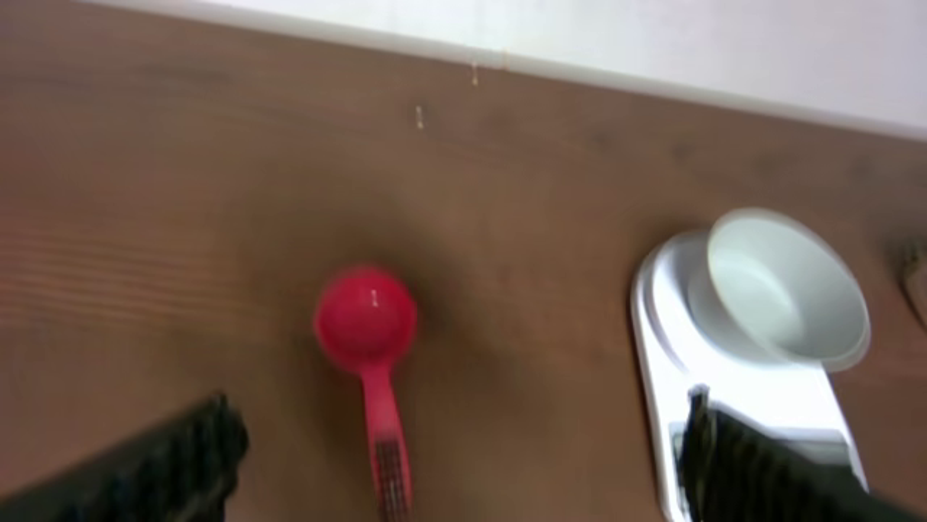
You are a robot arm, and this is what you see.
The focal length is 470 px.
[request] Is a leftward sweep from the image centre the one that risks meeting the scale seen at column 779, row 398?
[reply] No.
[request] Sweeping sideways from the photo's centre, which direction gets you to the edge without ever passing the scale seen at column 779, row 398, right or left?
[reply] Left.
